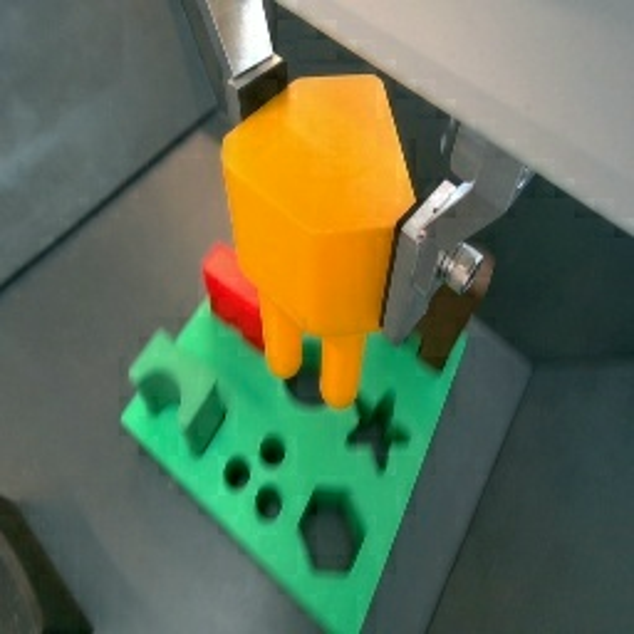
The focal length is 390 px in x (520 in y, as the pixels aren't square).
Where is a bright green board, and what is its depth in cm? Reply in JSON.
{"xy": [271, 451], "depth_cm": 34.6}
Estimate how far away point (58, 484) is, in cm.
35.0
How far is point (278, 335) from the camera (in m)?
0.182
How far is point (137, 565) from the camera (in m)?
0.327
